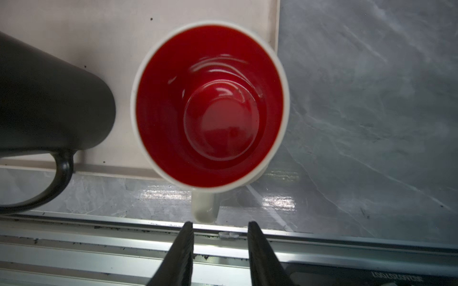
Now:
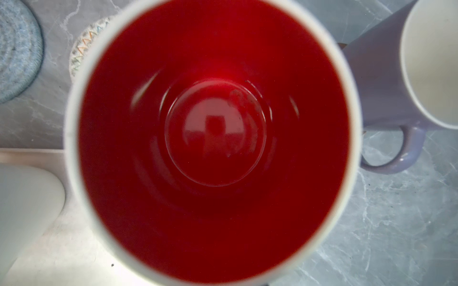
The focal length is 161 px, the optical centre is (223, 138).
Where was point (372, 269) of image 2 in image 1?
out of view
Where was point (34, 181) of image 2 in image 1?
out of view
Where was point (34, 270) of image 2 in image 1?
[88, 21]
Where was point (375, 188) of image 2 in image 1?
out of view
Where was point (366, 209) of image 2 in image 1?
out of view
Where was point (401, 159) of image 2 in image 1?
out of view
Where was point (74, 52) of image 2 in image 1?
out of view
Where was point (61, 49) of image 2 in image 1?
out of view
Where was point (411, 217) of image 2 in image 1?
out of view
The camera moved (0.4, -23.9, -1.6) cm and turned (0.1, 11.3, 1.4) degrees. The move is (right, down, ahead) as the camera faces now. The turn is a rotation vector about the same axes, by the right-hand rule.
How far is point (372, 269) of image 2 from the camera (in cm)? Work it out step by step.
Match in image 1: out of view, so can't triangulate
Depth by eye: about 20.6 cm
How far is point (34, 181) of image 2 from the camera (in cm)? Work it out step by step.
Match in image 1: out of view, so can't triangulate
Depth by eye: about 13.4 cm
